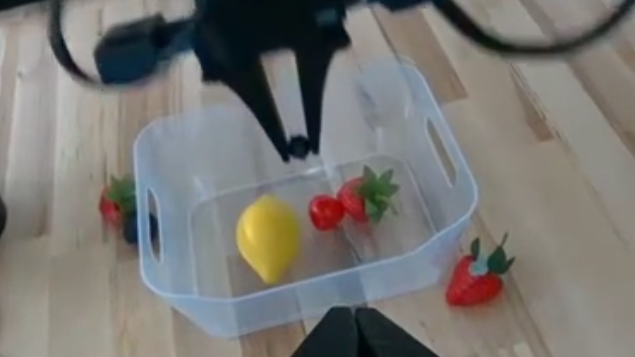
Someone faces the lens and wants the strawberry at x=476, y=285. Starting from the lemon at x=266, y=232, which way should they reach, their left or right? left
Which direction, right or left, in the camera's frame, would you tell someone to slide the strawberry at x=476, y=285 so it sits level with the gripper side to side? left
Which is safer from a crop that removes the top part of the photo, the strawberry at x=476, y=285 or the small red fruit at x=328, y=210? the strawberry
